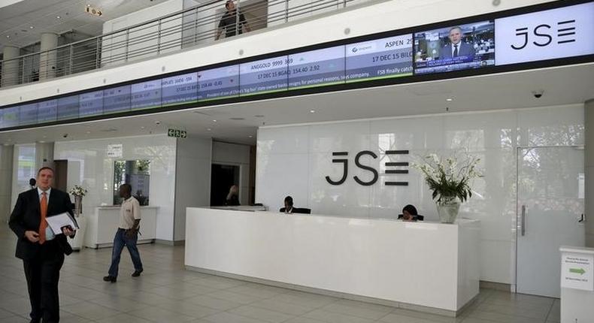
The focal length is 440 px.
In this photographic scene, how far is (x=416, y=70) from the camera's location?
18.6ft

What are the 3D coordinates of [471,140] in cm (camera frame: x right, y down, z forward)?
(317, -37, 795)

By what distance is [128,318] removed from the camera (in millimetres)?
5301

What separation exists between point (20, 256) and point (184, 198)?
8.20 metres

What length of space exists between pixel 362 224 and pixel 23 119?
413 inches

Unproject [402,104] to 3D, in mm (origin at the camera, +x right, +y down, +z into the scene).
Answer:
(1774, -966, 7359)

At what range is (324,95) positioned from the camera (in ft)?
21.9

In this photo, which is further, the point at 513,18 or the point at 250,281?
the point at 250,281

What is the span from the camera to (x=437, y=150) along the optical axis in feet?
27.1

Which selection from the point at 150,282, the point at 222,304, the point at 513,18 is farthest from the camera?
the point at 150,282

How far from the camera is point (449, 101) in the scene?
23.1ft

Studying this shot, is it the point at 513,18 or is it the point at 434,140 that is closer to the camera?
the point at 513,18

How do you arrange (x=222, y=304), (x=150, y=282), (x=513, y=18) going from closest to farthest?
(x=513, y=18) < (x=222, y=304) < (x=150, y=282)

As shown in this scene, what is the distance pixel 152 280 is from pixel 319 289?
2.96 m

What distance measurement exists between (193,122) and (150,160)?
3605 millimetres

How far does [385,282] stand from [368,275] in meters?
0.25

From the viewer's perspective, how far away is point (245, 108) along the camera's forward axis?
8.20m

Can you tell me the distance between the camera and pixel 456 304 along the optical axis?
224 inches

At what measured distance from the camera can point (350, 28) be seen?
6.23 metres

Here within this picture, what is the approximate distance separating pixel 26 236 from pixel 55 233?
0.26 m

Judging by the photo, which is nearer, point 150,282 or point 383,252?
point 383,252

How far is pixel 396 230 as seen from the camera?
6094 millimetres

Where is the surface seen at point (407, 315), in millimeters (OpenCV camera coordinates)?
(1434, 2012, 5707)
